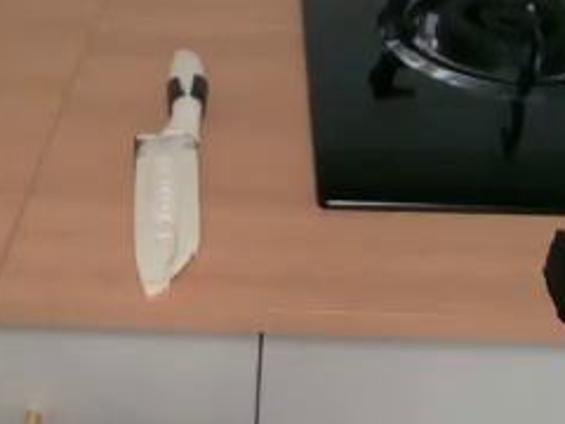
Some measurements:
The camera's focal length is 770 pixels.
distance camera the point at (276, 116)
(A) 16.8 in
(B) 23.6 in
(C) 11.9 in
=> B
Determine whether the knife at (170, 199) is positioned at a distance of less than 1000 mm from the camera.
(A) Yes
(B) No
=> A
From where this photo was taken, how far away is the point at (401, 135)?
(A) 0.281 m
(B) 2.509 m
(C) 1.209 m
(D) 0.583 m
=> D
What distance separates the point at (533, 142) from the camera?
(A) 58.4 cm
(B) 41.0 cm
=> A
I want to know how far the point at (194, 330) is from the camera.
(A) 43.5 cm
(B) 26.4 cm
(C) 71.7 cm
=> A
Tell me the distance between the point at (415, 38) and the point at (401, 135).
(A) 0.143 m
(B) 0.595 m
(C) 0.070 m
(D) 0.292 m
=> A
